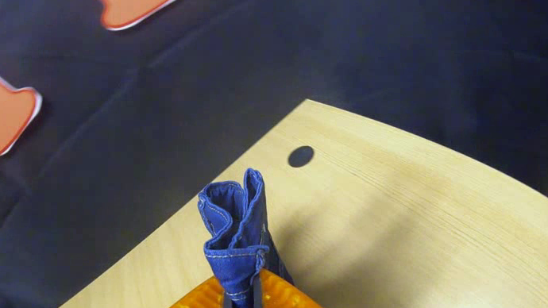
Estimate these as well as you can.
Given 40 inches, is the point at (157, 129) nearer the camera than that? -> Yes.
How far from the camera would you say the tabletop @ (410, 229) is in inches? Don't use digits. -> Eleven inches.
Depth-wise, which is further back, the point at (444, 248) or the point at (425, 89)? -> The point at (425, 89).
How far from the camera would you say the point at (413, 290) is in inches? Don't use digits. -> Eight inches.
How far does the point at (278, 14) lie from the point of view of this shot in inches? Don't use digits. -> Seventeen inches.
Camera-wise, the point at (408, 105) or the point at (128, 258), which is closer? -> The point at (128, 258).
